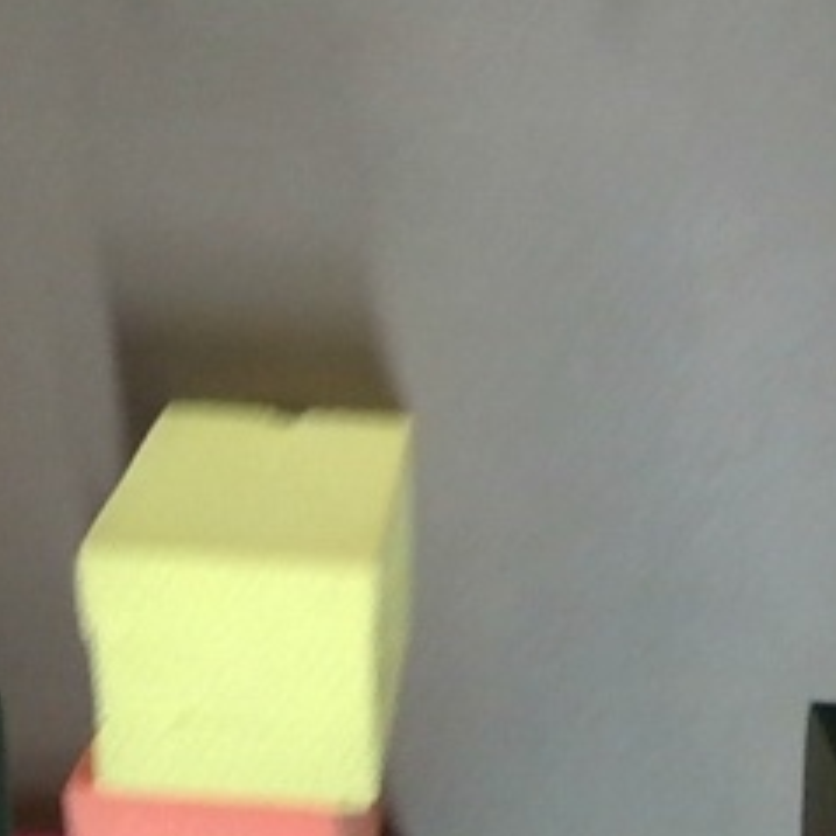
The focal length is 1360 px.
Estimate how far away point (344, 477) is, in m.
0.291
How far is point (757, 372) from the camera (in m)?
0.310
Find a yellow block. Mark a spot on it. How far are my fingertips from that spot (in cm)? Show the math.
Where the fingertips would meet: at (408, 772), depth: about 16.4 cm
Yellow block: at (246, 561), depth: about 25.9 cm
Ahead = object depth - fingertip depth = 25.9 - 16.4 = 9.5 cm
Right of the fingertips: about -3.7 cm
Down from the fingertips: about -0.5 cm
Total distance = sqrt(ahead^2 + right^2 + down^2) = sqrt(9.5^2 + (-3.7)^2 + (-0.5)^2) = 10.2 cm
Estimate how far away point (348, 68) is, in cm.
28.9
